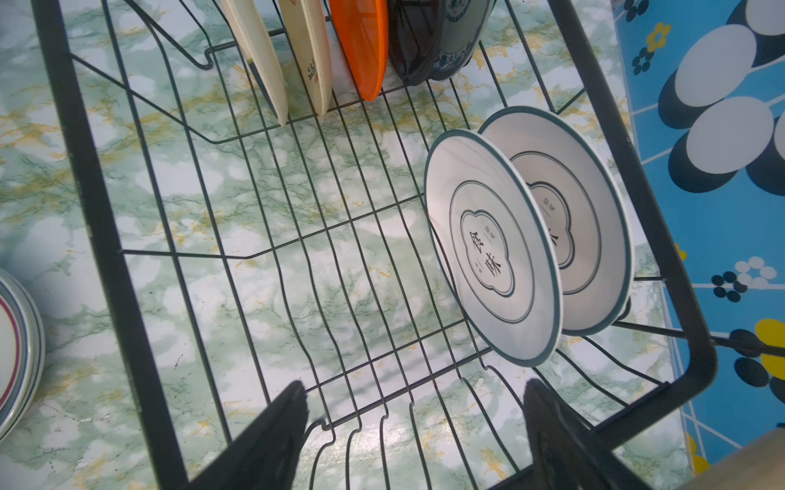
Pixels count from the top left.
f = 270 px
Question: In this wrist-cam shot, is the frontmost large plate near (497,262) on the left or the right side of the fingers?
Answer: Right

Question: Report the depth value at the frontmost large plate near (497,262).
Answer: Roughly 8.0 inches

